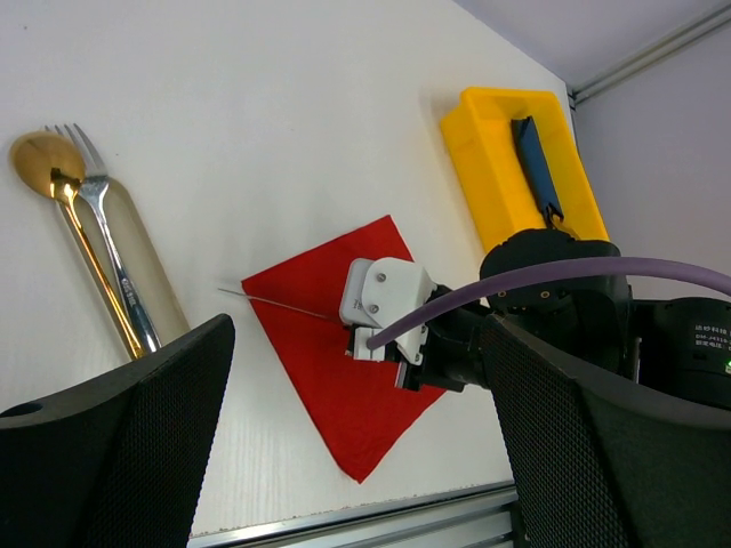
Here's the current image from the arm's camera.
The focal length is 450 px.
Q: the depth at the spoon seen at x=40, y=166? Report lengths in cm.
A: 29.7
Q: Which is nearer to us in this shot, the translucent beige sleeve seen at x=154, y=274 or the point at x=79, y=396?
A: point at x=79, y=396
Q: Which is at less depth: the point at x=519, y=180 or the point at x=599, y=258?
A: point at x=599, y=258
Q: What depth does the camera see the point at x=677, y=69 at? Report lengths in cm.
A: 80.7
